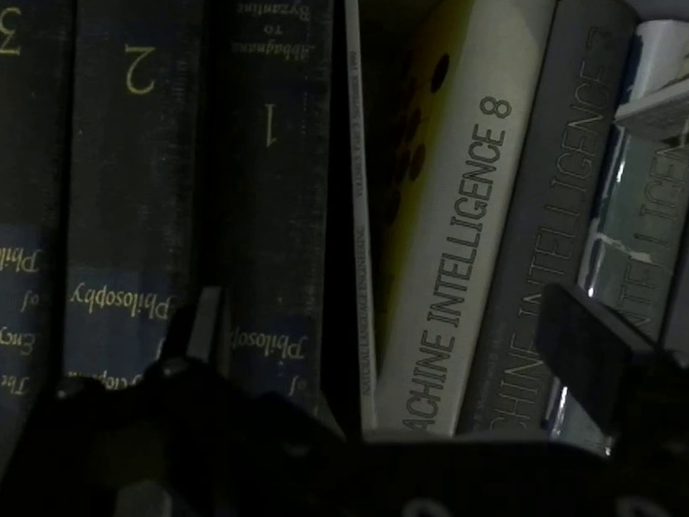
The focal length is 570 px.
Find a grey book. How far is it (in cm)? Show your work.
Position in the image: (553, 188)
Edge pixels: (509, 208), (588, 226)
Apparent size = √((588 − 509)² + (226 − 208)²) = 81 px
Physical size ≈ 3.7 cm
Depth = focal length × physical size ÷ apparent size = 570 × 3.7 ÷ 81 = 26.0 cm
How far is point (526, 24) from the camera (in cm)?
27.0
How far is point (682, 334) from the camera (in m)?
0.26
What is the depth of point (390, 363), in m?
0.27
